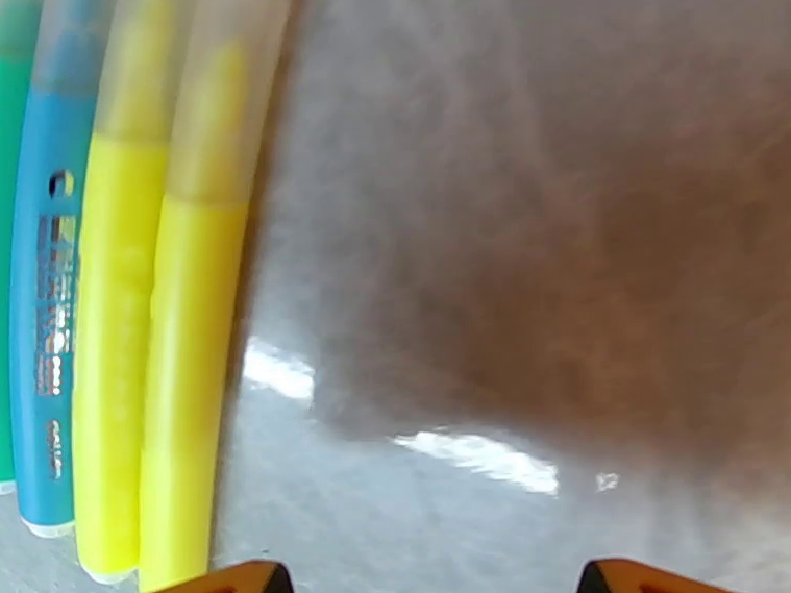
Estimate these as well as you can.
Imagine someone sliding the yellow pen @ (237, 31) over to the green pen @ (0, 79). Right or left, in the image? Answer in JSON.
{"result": "left"}
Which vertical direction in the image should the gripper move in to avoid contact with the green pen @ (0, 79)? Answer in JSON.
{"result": "down"}
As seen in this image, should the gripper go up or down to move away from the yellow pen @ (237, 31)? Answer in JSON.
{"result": "down"}
